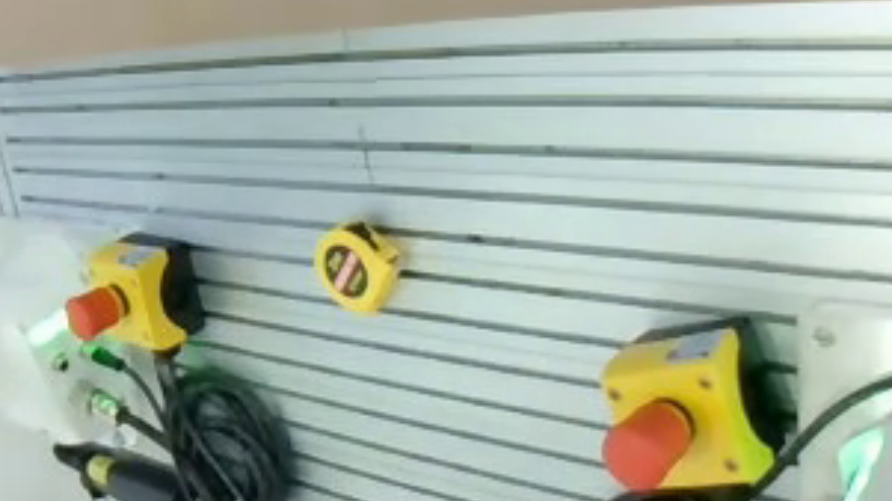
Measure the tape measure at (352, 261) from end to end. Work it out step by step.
Actual size ≈ 6.3 cm
Edges: (325, 234), (390, 299)
Apparent size = √((390 - 325)² + (299 - 234)²) = 92 px
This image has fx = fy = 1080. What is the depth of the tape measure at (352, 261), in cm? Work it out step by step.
Distance from the camera = focal length · actual size / apparent size = 1080 · 6.3 / 92 = 74.0 cm
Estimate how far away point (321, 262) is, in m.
0.744
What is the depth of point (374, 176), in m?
0.716
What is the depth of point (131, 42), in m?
0.603
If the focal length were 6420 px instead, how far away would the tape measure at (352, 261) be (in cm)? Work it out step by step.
Distance from the camera = focal length · actual size / apparent size = 6420 · 6.3 / 92 = 439.6 cm
